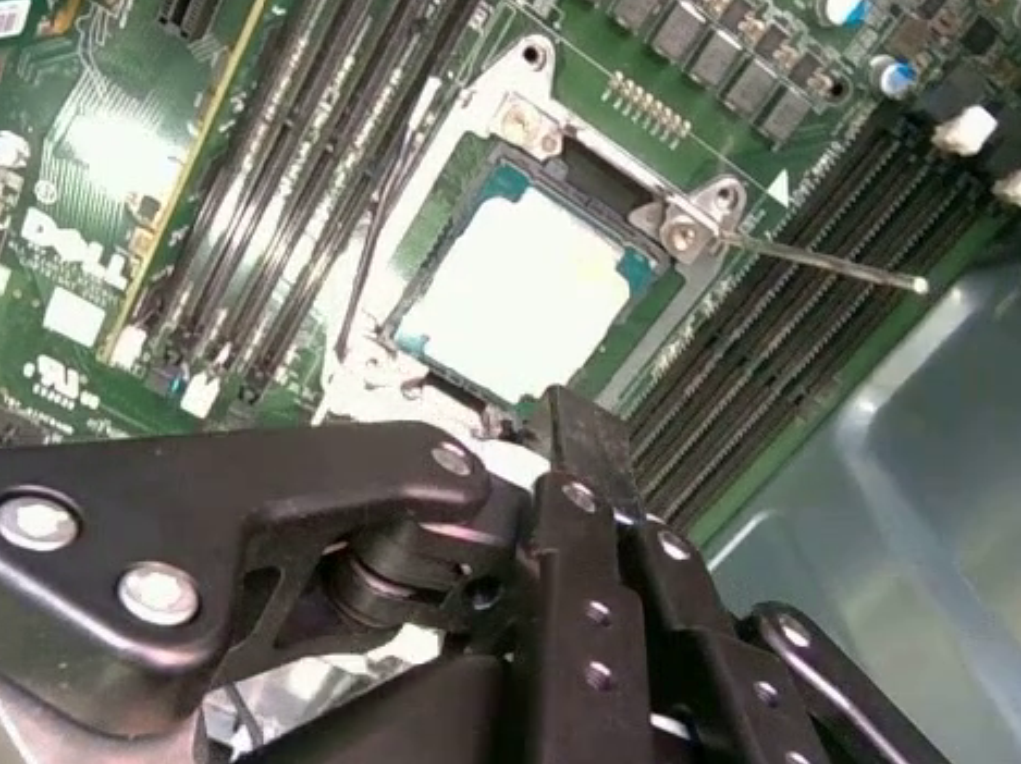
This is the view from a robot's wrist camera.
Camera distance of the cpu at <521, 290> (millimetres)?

approximately 211 mm

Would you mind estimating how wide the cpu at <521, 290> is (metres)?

approximately 0.044 m

